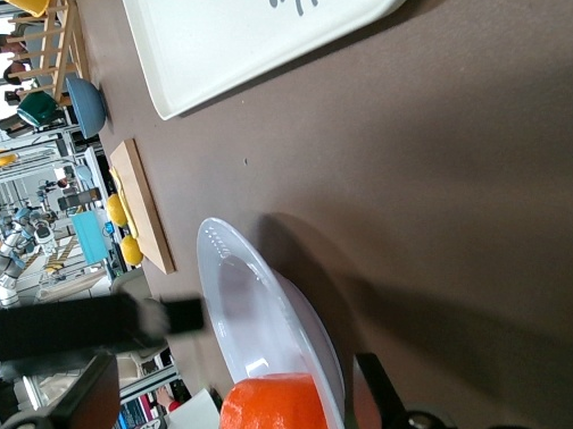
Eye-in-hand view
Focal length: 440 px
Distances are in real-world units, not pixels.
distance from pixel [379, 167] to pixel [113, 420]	0.136 metres
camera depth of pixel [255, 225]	0.335 metres
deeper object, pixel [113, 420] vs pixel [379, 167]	pixel [379, 167]
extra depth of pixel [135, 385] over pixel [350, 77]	1.177 metres
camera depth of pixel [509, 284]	0.145 metres
